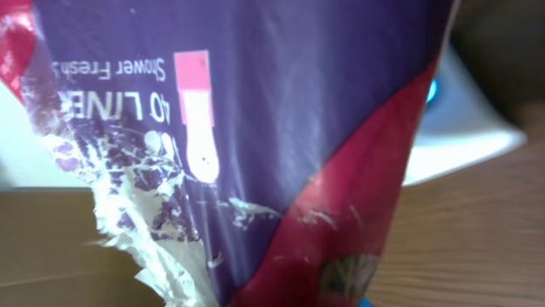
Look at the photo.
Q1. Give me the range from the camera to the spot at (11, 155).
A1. Roughly 52.0 cm from the viewpoint.

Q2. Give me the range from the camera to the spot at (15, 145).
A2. Roughly 47.9 cm from the viewpoint.

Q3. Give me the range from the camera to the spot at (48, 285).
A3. Roughly 65.6 cm from the viewpoint.

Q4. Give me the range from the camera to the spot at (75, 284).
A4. Roughly 68.4 cm from the viewpoint.

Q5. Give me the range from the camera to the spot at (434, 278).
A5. Roughly 20.0 cm from the viewpoint.

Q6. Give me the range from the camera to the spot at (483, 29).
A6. Roughly 18.9 cm from the viewpoint.

